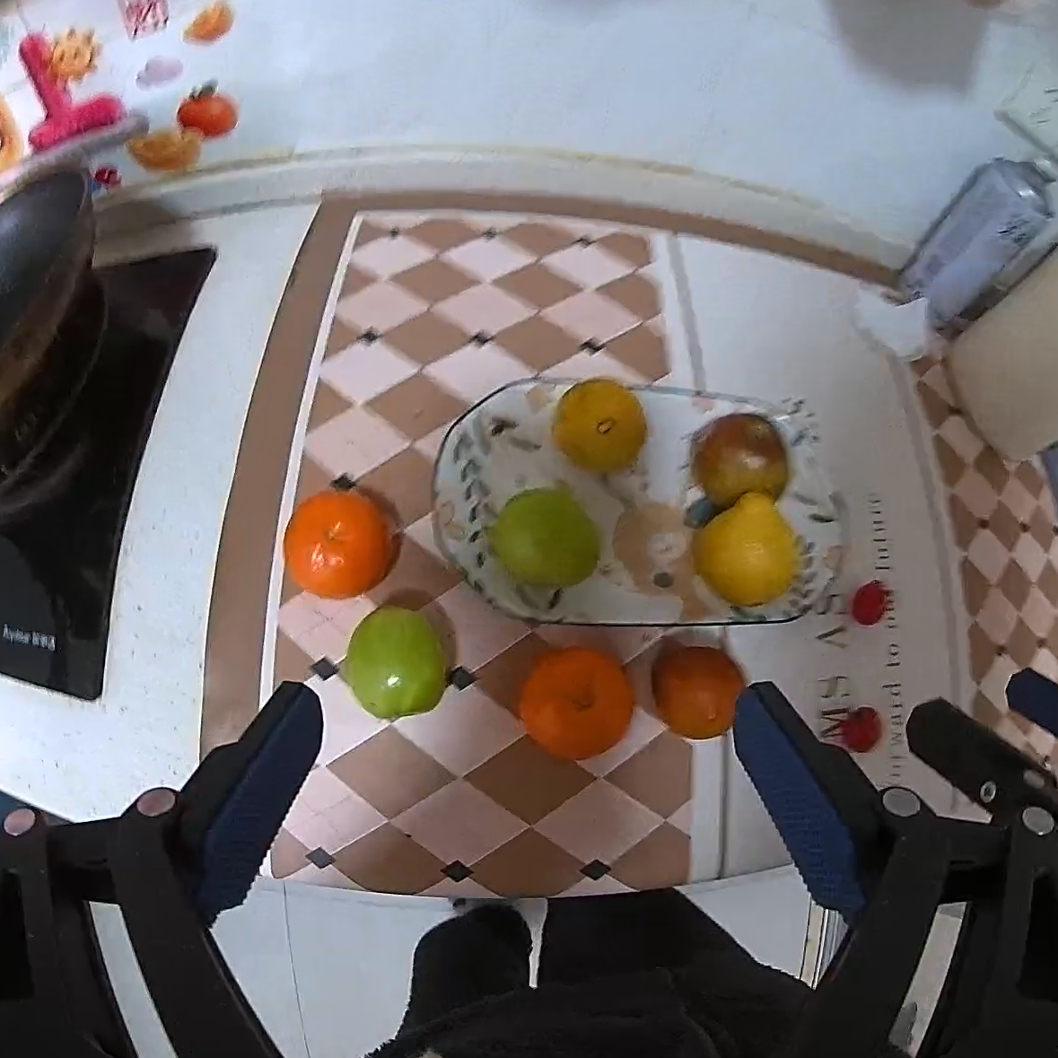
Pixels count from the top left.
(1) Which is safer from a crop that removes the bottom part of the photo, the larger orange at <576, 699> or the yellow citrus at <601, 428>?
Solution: the yellow citrus
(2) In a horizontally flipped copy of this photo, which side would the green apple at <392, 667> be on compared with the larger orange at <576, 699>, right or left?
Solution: right
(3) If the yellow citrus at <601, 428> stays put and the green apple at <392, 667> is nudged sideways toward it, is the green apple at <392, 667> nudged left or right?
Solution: right
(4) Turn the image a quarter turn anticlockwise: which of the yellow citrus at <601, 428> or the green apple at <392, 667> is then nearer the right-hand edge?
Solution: the green apple
